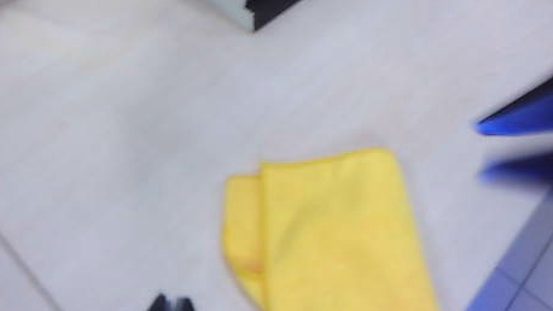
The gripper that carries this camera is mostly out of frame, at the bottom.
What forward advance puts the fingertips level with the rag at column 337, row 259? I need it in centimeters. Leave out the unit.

25.1

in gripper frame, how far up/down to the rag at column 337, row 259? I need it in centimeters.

25.2 down

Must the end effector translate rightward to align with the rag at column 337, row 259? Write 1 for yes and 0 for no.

1

